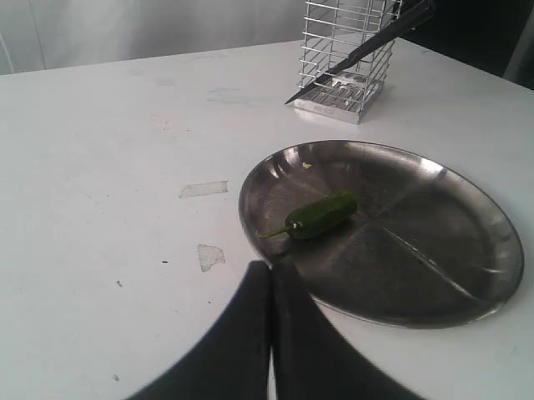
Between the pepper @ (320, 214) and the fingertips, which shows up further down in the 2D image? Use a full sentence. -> The fingertips are further down in the 2D image.
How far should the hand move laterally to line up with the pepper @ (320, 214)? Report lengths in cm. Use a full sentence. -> The lateral move that lines the hand up with the pepper @ (320, 214) is 4.6 cm to the right.
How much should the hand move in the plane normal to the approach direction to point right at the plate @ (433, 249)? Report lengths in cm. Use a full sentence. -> The in-plane displacement from the gripper axis to the plate @ (433, 249) amounts to 14.6 cm to the right and 11.3 cm down.
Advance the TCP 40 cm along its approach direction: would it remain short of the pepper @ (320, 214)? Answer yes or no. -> no
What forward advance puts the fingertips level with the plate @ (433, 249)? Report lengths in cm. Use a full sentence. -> Along the tool axis, the plate @ (433, 249) sits beyond the tool tip by 22.0 cm.
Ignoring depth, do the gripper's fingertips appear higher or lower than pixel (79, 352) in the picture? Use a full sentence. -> The gripper's fingertips are higher in the picture.
